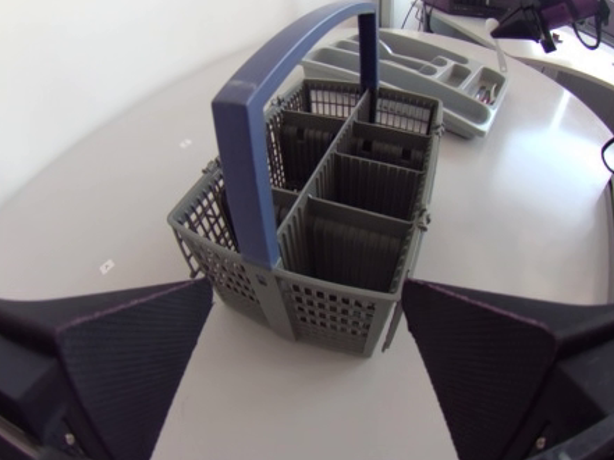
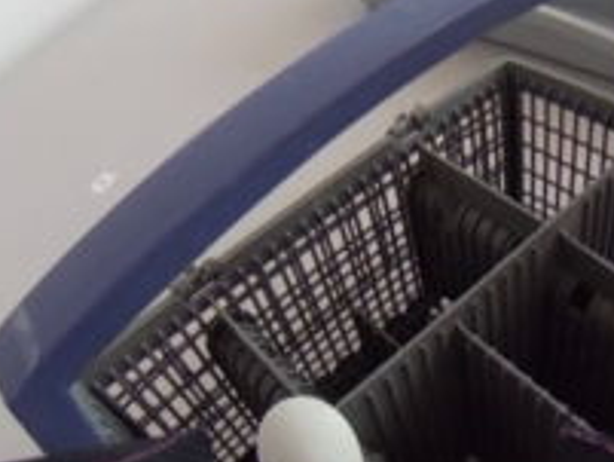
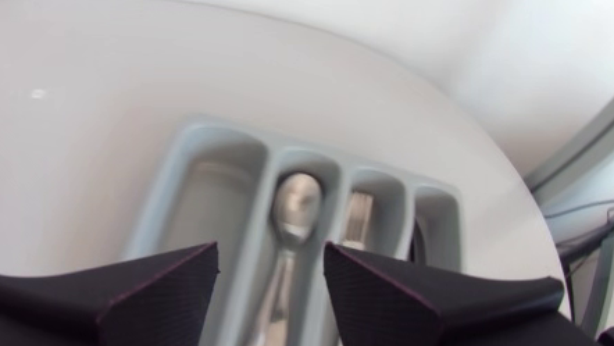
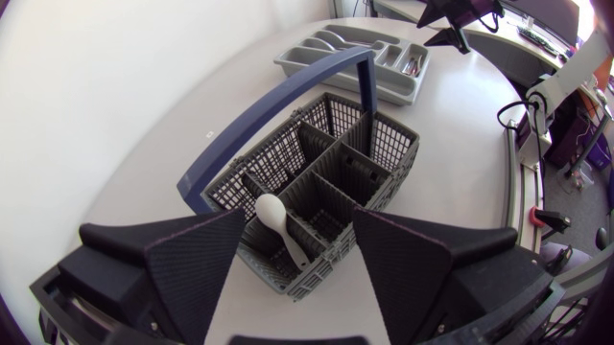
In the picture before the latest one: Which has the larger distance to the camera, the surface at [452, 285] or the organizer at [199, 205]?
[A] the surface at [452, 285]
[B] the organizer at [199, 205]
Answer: B
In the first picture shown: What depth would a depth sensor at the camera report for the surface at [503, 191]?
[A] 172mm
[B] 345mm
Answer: B
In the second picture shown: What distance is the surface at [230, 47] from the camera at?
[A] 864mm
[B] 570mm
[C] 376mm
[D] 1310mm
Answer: B
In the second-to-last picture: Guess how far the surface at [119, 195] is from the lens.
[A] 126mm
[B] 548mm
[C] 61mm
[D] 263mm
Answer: D
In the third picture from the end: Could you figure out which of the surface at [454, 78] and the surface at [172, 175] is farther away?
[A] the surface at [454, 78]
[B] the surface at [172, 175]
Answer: A
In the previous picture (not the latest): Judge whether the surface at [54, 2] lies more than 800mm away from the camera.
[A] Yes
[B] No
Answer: B
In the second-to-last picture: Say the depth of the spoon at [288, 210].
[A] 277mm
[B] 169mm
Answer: A
